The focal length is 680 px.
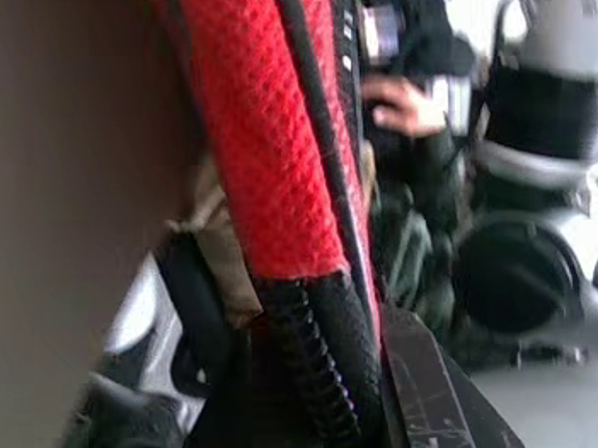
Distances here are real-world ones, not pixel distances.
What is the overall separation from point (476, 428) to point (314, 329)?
20 mm

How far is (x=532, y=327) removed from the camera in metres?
0.31

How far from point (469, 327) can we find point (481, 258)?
0.04 m

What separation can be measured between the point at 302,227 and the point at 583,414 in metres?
0.21

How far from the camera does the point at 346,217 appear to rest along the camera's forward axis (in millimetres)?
63

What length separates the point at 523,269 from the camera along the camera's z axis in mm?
306

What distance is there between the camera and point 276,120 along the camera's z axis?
0.06 meters

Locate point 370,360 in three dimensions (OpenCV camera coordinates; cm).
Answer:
(0.7, 1.4, 6.9)

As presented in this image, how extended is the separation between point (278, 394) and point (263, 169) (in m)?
0.03

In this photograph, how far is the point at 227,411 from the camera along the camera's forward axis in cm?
6.9

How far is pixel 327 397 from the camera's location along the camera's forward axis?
0.07 meters

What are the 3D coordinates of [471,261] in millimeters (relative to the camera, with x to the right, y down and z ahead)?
(80, 18, 319)

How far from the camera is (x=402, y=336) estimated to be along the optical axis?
0.08 metres

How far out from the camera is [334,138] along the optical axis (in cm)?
6.1

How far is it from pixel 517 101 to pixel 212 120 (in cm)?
28.1

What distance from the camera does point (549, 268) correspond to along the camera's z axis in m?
0.30

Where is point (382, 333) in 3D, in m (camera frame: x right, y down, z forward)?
(0.010, 0.013, 0.081)
